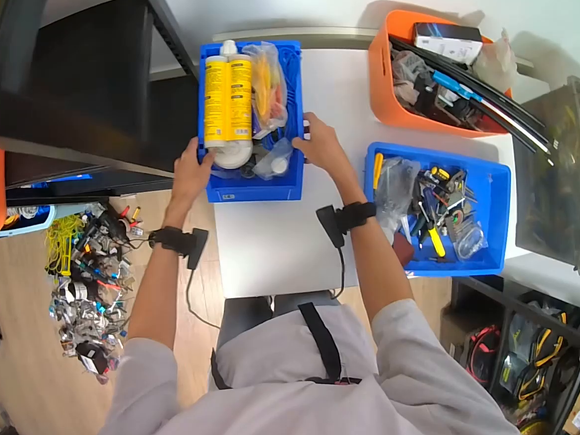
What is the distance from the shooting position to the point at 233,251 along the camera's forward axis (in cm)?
68.9

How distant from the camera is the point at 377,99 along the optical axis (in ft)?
2.104

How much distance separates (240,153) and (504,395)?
58.66 inches

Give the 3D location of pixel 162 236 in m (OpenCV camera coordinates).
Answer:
(-0.195, 0.029, 0.440)

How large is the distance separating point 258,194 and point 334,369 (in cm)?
38.2

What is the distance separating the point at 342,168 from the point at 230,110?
230 mm

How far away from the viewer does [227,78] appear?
51.8cm

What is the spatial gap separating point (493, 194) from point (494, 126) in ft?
0.622

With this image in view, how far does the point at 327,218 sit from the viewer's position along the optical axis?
50.5 cm

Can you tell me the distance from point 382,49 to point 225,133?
0.390 m

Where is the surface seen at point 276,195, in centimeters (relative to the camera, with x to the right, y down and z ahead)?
(-2.8, -4.8, 64.9)

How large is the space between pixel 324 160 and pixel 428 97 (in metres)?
0.328

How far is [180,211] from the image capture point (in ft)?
1.527

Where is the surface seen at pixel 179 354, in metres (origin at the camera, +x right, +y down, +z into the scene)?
(-0.584, 0.745, 1.450)

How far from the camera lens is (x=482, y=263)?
74.6 cm

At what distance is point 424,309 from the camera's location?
158.7 centimetres

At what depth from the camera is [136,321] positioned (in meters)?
0.381

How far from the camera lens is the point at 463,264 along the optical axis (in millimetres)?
739
